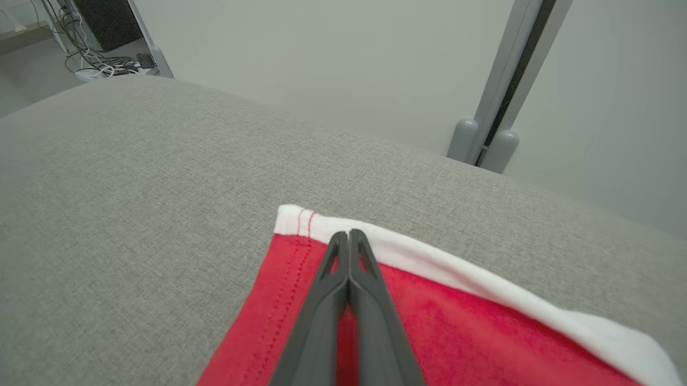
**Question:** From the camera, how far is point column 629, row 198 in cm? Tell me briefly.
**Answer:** About 42.8 cm.

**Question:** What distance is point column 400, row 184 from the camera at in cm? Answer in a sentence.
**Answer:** I'd say 19.0 cm.

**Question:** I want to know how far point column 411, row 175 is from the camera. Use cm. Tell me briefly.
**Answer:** 19.7 cm, roughly.

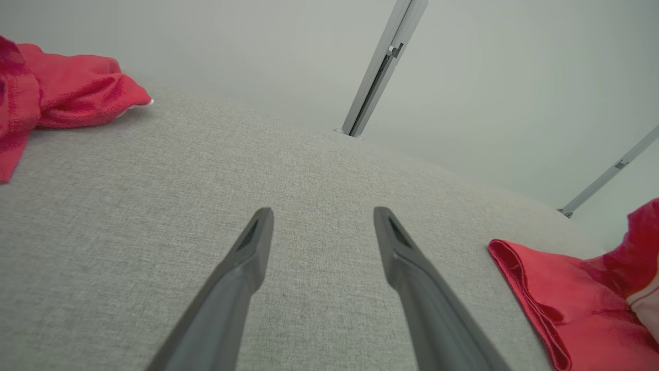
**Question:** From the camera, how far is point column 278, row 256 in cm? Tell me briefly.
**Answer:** About 18.4 cm.

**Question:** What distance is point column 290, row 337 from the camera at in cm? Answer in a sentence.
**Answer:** I'd say 14.7 cm.

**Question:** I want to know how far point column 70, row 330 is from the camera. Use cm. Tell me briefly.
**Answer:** 11.4 cm, roughly.

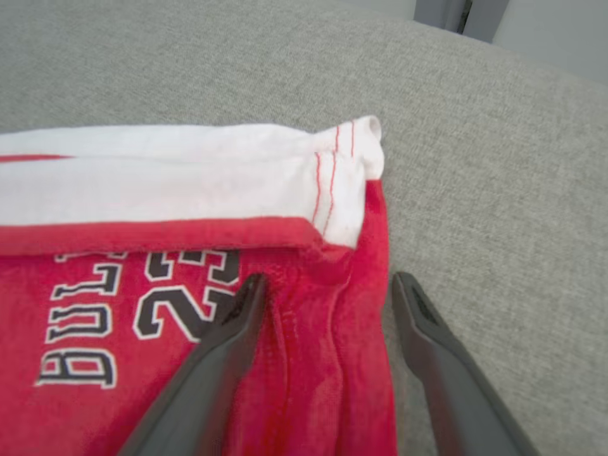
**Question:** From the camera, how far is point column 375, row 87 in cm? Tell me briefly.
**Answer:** About 13.0 cm.

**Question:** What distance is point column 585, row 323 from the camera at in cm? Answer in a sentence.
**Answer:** I'd say 7.5 cm.

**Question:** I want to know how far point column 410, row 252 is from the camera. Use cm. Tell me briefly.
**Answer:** 9.4 cm, roughly.

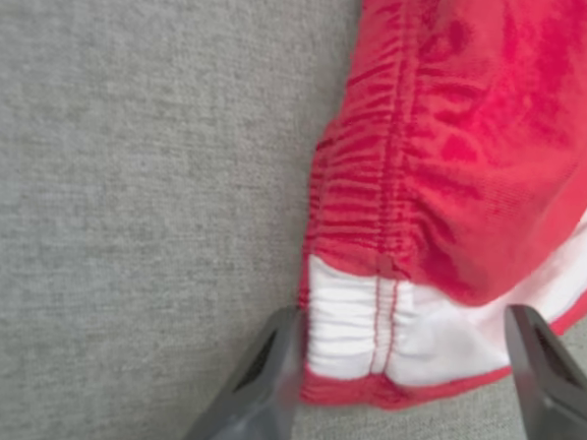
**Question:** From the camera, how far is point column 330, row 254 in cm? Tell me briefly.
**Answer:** About 10.3 cm.

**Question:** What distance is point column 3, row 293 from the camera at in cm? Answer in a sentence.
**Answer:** I'd say 10.0 cm.

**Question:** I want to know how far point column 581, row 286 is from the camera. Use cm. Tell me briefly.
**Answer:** 14.1 cm, roughly.

